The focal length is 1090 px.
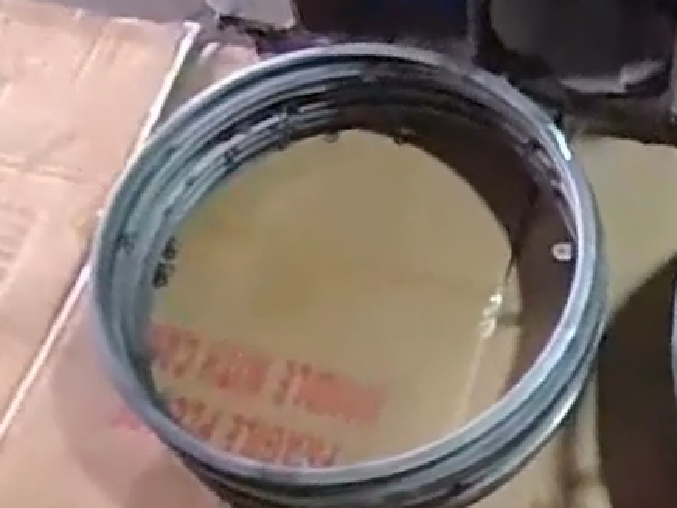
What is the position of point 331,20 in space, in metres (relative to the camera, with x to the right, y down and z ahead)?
(-0.006, -0.227, 1.066)

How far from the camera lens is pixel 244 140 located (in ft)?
3.176

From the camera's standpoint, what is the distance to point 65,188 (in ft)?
3.439

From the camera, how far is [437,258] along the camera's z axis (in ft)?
3.499

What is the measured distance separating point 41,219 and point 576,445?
1.729 feet

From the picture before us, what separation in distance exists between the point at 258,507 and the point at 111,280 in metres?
0.218

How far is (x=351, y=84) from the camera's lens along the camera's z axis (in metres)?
0.978

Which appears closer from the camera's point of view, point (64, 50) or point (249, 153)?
point (249, 153)

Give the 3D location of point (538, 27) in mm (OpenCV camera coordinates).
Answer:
(181, -206, 979)

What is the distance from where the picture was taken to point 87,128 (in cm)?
109.8

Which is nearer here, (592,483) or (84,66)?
(592,483)

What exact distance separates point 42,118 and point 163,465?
16.57 inches

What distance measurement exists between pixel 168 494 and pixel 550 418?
0.978 ft

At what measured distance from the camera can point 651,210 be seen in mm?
933

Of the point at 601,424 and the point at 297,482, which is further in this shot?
the point at 601,424

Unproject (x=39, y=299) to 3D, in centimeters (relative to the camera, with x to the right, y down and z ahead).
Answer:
(-27.0, 4.1, 101.0)

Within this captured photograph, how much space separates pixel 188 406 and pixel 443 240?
0.315 metres

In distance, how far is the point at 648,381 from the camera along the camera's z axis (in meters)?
0.866

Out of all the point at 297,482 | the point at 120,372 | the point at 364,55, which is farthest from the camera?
the point at 364,55

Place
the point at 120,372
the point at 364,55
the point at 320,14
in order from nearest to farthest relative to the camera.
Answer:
the point at 120,372
the point at 364,55
the point at 320,14

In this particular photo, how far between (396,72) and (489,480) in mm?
370

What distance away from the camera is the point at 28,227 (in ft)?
3.346

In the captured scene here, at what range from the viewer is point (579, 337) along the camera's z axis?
0.781 metres
